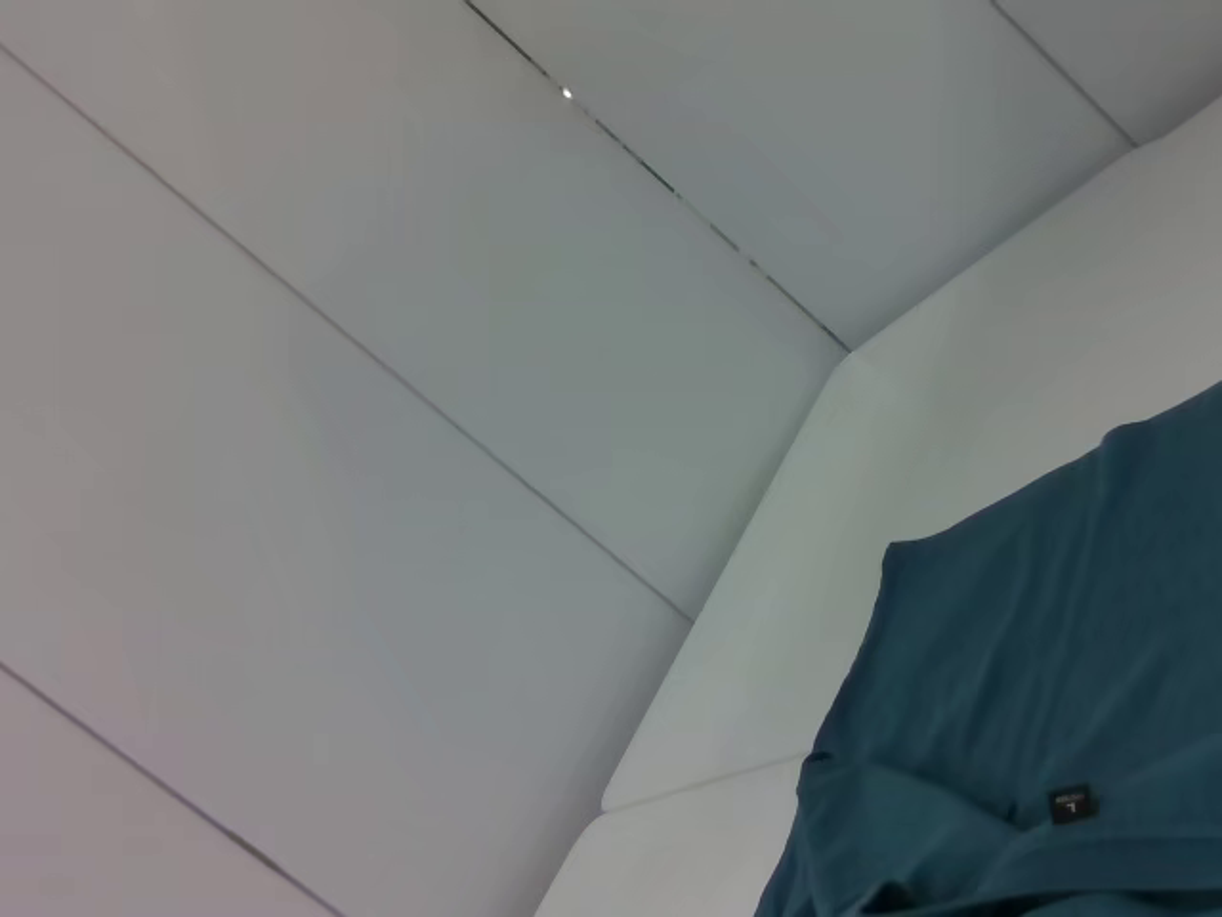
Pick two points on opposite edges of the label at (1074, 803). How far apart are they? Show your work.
True size ≈ 1.7 cm
Opposite edges: (1051, 809), (1095, 798)
Apparent size = √((1095 - 1051)² + (809 - 798)²) = 45 px
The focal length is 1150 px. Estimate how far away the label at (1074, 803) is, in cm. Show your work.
Distance = focal length · true size / apparent size = 1150 · 1.7 / 45 = 43.4 cm
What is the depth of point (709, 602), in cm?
109.3
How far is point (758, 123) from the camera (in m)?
1.12
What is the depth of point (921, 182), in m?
1.09
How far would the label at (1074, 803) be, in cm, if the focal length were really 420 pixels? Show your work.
Distance = focal length · true size / apparent size = 420 · 1.7 / 45 = 15.9 cm
